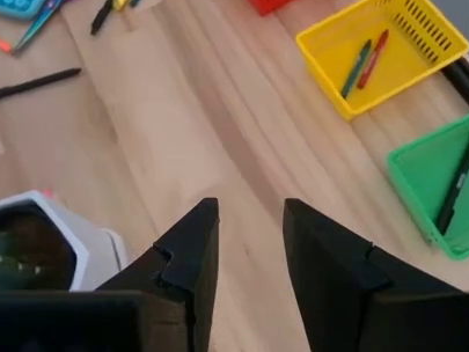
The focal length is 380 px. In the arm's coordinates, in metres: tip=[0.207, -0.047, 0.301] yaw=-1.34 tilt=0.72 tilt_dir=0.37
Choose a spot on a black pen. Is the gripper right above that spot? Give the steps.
Black pen: pixel (460, 180)
Where the gripper would land: (265, 267)
Offset right in the image ~ 0.213 m
Offset up in the image ~ 0.088 m
Image right, in the arm's axes = (cos(yaw), sin(yaw)) = (cos(-1.34), sin(-1.34)) = (0.229, -0.973)
Image up, in the arm's axes = (-sin(yaw), cos(yaw)) = (0.973, 0.229)
Move = offset right * image right + offset up * image up = 0.213 * (0.229, -0.973) + 0.088 * (0.973, 0.229) = (0.134, -0.187) m
Target = tip + move = (0.207, -0.047) + (0.134, -0.187) = (0.341, -0.234) m
Distance to move = sqrt(0.134**2 + (-0.187)**2) = 0.230 m
Lined up (within 0.02 m)? 0.230 >= 0.02, so no
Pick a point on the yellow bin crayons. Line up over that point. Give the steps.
Yellow bin crayons: pixel (374, 57)
Where the gripper would land: (265, 267)
Offset right in the image ~ 0.144 m
Offset up in the image ~ 0.244 m
Image right, in the arm's axes = (cos(yaw), sin(yaw)) = (cos(-1.34), sin(-1.34)) = (0.229, -0.973)
Image up, in the arm's axes = (-sin(yaw), cos(yaw)) = (0.973, 0.229)
Move = offset right * image right + offset up * image up = 0.144 * (0.229, -0.973) + 0.244 * (0.973, 0.229) = (0.270, -0.084) m
Target = tip + move = (0.207, -0.047) + (0.270, -0.084) = (0.477, -0.131) m
Distance to move = sqrt(0.270**2 + (-0.084)**2) = 0.283 m
Already lined up (within 0.02 m)? 0.283 >= 0.02, so no
